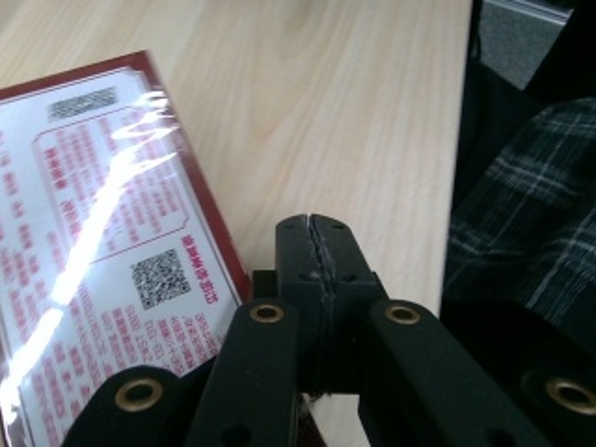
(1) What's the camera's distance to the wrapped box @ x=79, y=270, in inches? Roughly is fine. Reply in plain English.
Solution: The wrapped box @ x=79, y=270 sits 4 inches from the camera.
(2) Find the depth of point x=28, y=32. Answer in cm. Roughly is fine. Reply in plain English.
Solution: Point x=28, y=32 is at a depth of 14 centimetres.
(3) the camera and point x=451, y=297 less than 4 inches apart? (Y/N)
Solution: N.
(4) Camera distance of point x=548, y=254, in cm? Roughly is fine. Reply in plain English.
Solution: Along the camera's viewing axis, point x=548, y=254 is 18 centimetres out.
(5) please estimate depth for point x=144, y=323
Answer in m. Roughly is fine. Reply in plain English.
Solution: Point x=144, y=323 is at a depth of 0.09 metres.
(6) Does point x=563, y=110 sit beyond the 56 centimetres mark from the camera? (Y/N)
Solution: N.
